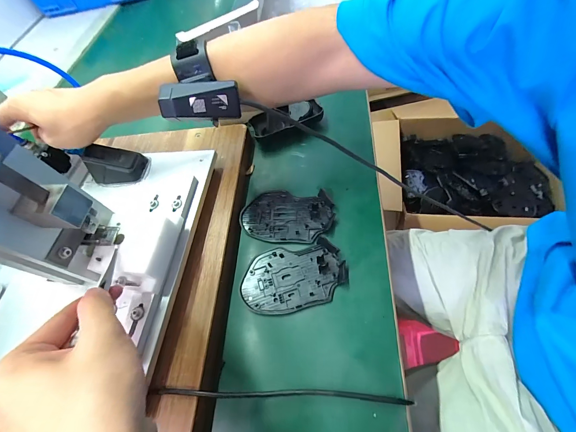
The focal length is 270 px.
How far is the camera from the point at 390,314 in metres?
0.285

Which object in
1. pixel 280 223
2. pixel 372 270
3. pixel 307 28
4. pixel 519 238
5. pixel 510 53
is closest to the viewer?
pixel 510 53

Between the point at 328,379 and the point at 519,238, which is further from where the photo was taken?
the point at 519,238

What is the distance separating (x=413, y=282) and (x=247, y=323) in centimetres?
29.8

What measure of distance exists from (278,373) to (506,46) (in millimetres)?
329

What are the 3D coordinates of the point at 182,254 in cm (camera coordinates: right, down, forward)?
(-11.5, 4.2, 29.5)

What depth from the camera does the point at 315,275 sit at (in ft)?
0.999

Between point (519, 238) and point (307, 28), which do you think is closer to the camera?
point (307, 28)

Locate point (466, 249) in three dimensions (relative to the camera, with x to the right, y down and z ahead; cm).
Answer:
(28.6, 5.4, 43.3)

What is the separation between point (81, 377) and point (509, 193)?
3.402ft

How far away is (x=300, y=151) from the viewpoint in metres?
0.405

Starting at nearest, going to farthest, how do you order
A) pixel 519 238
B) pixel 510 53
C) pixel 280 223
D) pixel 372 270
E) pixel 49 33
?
pixel 510 53, pixel 372 270, pixel 280 223, pixel 519 238, pixel 49 33

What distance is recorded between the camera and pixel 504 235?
1.476 feet

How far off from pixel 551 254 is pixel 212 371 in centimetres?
47.1

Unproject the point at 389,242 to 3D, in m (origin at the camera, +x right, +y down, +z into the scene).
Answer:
(0.182, 0.048, 0.483)

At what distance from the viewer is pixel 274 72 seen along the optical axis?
0.852ft

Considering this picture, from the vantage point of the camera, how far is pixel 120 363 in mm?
153

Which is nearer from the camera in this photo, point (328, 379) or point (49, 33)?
point (328, 379)

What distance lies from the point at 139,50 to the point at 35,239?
1.072 m

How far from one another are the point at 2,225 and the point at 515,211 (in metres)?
1.024

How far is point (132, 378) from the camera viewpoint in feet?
0.501

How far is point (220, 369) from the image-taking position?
272 millimetres

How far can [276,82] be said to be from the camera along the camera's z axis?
26.5 centimetres
